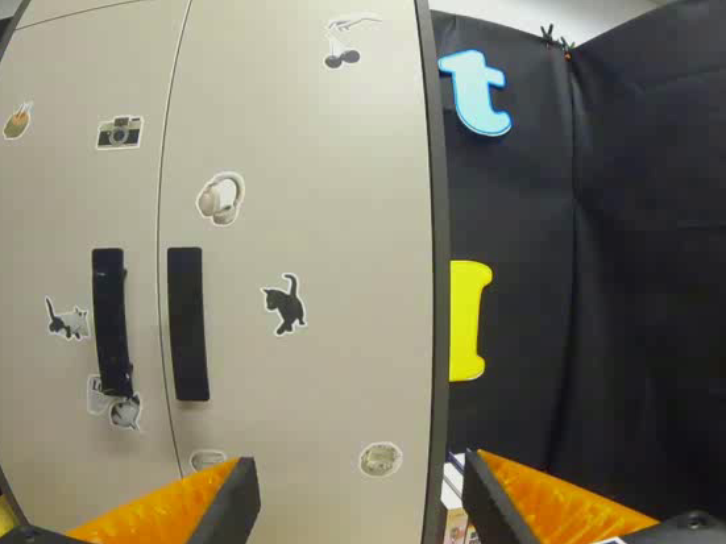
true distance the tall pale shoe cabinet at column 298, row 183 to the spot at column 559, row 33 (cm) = 125.8
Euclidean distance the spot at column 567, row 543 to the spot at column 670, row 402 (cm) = 94.7
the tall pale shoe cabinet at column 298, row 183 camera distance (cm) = 37.0
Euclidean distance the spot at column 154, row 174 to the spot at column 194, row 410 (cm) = 25.5
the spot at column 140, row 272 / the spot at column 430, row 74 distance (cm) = 35.9
